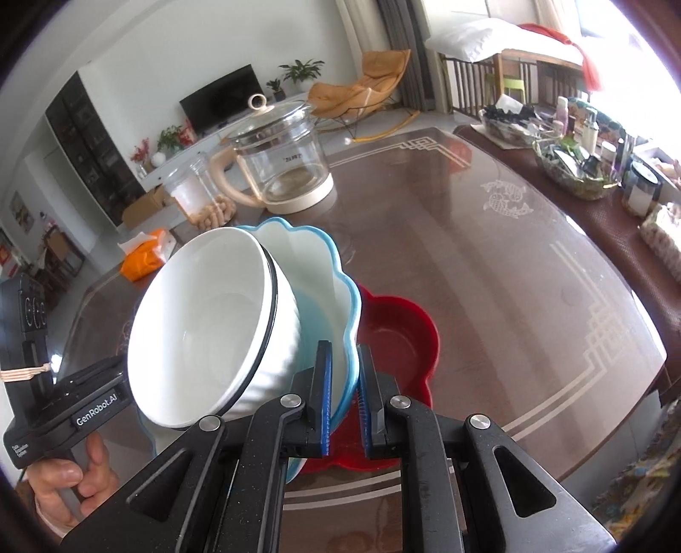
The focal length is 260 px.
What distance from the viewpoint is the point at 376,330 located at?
0.241 metres

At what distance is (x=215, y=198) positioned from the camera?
469 millimetres

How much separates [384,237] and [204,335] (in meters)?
0.271

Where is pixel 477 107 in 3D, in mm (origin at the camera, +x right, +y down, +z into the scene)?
(1101, -1364, 1506)

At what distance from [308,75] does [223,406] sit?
9.273ft

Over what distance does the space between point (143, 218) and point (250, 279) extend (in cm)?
311.4

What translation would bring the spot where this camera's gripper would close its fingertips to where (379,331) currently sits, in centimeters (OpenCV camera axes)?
(3.8, 1.0, 11.0)

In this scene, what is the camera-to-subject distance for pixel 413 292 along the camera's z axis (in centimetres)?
28.3

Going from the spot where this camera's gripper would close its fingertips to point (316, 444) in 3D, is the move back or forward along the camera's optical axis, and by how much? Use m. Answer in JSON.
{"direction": "back", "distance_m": 0.066}

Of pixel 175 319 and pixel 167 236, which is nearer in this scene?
pixel 175 319

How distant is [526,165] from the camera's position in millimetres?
467

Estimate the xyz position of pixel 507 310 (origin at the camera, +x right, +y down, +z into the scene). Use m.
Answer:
(0.178, 0.031, 0.232)

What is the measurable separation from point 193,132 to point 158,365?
9.767ft

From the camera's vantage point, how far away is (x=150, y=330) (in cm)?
13.1

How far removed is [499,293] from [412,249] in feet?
0.405

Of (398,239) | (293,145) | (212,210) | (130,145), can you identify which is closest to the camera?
(398,239)

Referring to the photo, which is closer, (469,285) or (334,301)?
(334,301)

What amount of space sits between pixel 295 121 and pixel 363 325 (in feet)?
1.042

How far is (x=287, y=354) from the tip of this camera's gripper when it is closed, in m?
0.032

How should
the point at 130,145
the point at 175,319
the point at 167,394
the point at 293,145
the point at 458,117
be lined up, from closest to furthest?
the point at 167,394
the point at 175,319
the point at 293,145
the point at 458,117
the point at 130,145

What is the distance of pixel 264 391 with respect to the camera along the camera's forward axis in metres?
0.095

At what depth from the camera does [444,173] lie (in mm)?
413

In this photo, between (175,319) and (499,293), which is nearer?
(175,319)

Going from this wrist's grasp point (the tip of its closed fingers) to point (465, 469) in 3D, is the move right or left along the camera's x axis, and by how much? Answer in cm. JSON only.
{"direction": "right", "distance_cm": 3.7}

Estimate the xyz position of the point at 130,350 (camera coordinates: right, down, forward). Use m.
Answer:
(-0.122, 0.041, 0.116)

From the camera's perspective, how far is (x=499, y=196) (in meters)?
0.340

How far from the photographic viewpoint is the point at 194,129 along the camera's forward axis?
2.158 metres
